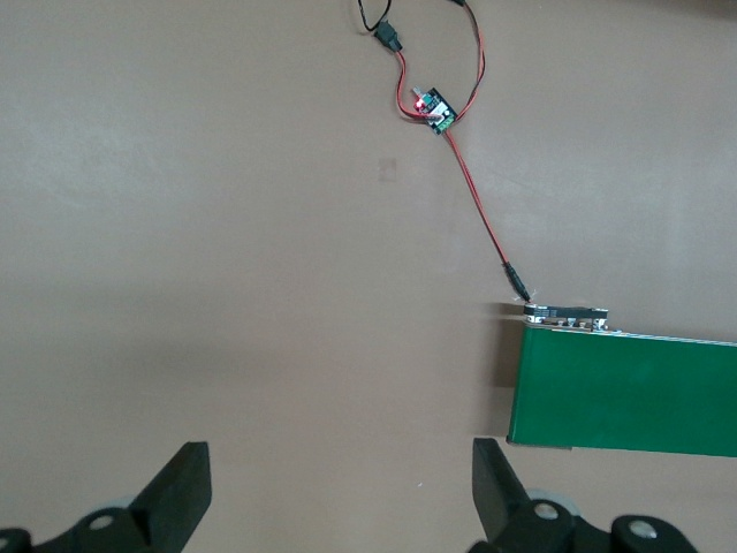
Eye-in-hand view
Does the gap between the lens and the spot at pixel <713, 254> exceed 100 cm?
Nope

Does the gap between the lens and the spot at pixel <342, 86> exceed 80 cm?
Nope

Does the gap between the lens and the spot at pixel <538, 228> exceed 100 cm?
Nope

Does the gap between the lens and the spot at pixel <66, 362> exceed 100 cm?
Nope

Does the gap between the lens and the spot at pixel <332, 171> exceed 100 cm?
Nope

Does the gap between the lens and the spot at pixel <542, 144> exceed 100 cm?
Nope

